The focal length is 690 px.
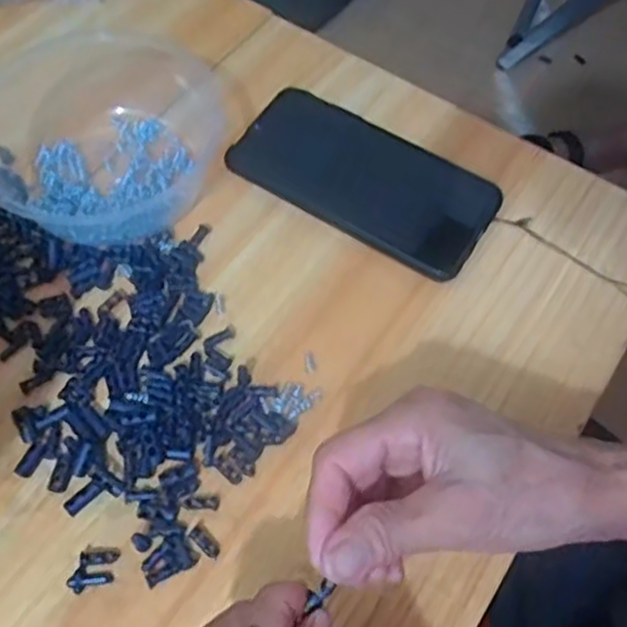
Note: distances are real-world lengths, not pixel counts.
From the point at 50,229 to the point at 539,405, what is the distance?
29.5 centimetres

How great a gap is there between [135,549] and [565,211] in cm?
31.6

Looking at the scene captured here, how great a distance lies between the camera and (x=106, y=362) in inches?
14.66

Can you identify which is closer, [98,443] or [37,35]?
[98,443]

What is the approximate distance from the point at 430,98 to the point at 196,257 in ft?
0.652

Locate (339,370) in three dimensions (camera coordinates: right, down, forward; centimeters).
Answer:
(1.4, 3.1, 37.5)

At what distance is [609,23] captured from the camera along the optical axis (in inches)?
49.14

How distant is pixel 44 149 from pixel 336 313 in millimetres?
219

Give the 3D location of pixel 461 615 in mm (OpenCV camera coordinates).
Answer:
(68, 138, 320)

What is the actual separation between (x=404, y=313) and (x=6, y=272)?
0.756 feet

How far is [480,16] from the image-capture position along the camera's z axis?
1.500 m

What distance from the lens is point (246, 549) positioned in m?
0.330

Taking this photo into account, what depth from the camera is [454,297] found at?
15.60 inches

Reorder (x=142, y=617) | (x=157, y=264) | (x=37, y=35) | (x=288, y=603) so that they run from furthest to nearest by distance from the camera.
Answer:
(x=37, y=35)
(x=157, y=264)
(x=142, y=617)
(x=288, y=603)

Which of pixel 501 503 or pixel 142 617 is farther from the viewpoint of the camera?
pixel 142 617

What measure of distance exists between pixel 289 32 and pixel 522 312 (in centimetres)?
27.0

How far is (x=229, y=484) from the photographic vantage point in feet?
1.129

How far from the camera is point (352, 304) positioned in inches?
15.72

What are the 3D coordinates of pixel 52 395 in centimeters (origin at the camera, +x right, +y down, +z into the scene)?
(-13.6, 4.3, 36.4)

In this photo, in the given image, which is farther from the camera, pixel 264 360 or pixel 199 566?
pixel 264 360

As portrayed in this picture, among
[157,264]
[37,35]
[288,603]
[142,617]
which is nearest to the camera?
[288,603]

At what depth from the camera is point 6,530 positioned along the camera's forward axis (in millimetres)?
334

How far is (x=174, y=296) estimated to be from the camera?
39.3cm
